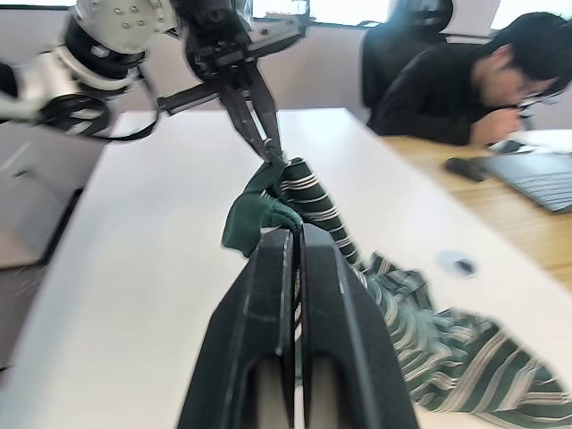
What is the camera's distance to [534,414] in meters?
0.261

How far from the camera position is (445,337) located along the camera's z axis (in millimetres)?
301

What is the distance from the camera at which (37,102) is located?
0.848ft

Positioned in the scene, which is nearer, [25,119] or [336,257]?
[336,257]

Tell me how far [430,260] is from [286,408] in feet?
1.503

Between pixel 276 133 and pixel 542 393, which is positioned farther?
pixel 542 393

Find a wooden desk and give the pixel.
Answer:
(519, 234)

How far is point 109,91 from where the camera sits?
287 mm

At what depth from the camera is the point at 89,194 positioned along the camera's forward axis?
20.96 inches

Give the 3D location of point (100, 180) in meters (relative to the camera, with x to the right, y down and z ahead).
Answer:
(-0.400, -0.097, 0.573)

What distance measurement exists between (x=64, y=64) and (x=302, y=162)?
0.873 ft

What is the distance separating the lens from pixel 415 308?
338 mm

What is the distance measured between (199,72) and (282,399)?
0.222m

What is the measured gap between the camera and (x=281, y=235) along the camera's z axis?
0.278 feet

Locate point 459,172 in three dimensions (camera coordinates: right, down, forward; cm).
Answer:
(44.3, -13.8, 71.0)

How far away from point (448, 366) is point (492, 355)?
0.192 feet

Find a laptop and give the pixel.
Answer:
(539,182)

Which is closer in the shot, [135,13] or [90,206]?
[135,13]

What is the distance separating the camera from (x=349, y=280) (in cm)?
6.7
